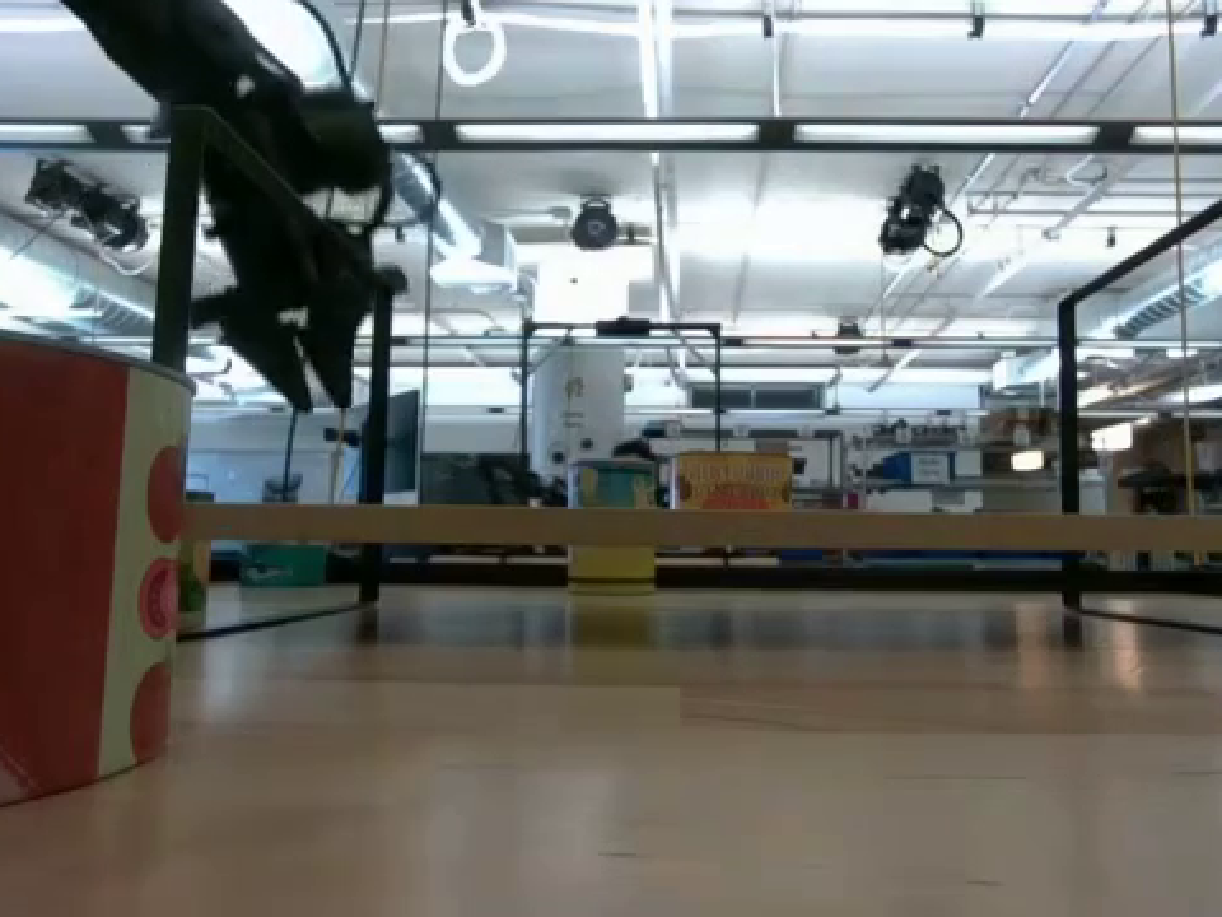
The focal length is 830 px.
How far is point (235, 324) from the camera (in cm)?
60.6
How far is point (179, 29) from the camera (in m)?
0.514
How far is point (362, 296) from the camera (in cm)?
54.8
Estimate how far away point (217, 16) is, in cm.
52.9
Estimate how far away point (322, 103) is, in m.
0.612
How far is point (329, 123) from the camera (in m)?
0.598
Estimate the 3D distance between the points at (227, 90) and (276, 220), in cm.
8.3
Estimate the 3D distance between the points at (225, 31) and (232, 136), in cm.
6.4
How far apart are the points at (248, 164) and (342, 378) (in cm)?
15.4
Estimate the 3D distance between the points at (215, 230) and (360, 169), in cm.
11.3
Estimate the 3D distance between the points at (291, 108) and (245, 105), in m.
0.035
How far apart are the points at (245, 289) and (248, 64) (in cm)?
14.5
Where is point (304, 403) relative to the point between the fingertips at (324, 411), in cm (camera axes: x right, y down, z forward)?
-1.8, -0.6, 0.5
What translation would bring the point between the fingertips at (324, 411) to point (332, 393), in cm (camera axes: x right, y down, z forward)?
1.6, -1.2, -2.5
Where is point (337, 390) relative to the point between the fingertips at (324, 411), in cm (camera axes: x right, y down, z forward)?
2.0, -1.4, -2.5
